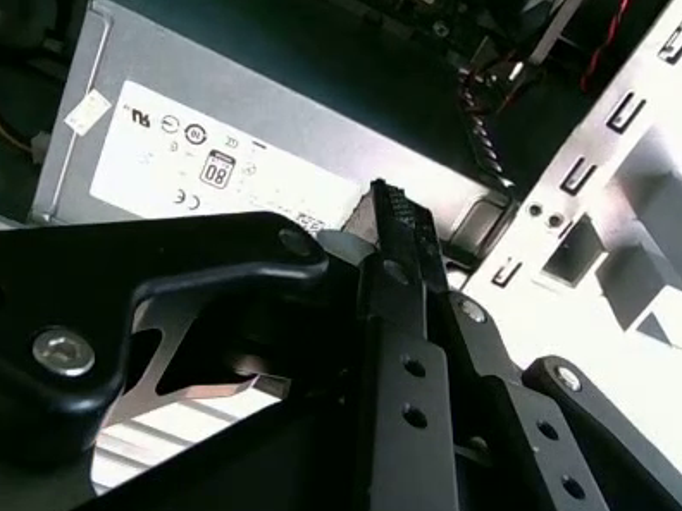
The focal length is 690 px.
Which of these two is further from the camera: pixel (541,135), pixel (574,415)? Answer in a sentence. -> In this photo, of pixel (541,135) and pixel (574,415), the more distant one is pixel (541,135).
Report the depth value at pixel (593,21). Answer in a sentence. -> Relative to the camera, pixel (593,21) sits at a depth of 18.9 centimeters.
camera to pixel (367,136) distance pls
Tell me briefly. -> The camera depth at pixel (367,136) is 20.9 centimeters.
Is pixel (257,305) less than 6 centimeters out from the lens? Yes or no? -> No.
